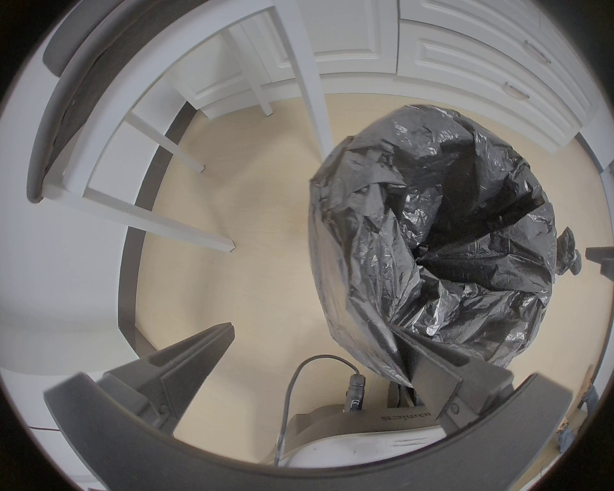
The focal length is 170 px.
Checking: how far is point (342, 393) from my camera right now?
29.1cm
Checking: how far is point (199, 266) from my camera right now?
45.3cm
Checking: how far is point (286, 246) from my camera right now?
38.7cm
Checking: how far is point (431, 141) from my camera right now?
10.6cm
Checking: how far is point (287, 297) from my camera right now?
36.5cm
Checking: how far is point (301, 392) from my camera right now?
31.4cm
